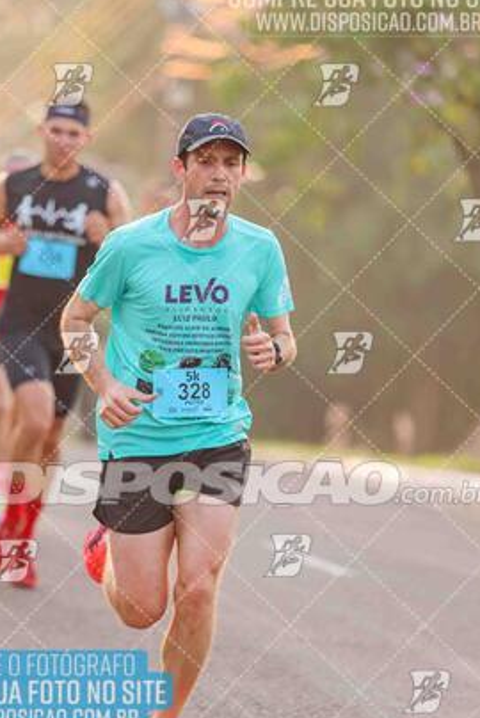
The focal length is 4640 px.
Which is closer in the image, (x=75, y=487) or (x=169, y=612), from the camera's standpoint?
(x=169, y=612)

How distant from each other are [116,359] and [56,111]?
25.0ft

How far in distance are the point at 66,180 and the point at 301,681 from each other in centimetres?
468

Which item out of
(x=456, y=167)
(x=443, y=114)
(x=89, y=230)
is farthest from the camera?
(x=456, y=167)

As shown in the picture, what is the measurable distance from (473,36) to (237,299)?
1530 inches

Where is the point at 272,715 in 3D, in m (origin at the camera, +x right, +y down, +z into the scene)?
(0.12, 1.28, 16.71)

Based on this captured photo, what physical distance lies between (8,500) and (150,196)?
5104 mm

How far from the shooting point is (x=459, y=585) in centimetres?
2672

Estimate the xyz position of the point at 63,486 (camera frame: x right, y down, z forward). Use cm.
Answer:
(-150, 108, 3945)

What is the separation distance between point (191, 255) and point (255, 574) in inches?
493

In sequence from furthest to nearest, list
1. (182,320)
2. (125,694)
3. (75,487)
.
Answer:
(75,487) → (125,694) → (182,320)

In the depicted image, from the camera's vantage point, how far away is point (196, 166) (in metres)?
13.5

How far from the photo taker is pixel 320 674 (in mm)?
18872

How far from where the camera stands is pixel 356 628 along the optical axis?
21.9 meters

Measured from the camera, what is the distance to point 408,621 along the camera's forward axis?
22830 millimetres

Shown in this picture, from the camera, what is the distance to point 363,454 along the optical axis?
66.8 metres

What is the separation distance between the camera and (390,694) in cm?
1816

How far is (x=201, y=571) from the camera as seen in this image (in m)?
14.0

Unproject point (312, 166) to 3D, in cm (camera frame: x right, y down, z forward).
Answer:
(117, -314, 7560)

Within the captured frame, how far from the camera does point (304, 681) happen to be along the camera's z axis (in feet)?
60.5

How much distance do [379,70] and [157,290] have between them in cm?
4050

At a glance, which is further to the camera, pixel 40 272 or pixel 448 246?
pixel 448 246

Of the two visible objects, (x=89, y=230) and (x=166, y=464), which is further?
(x=89, y=230)
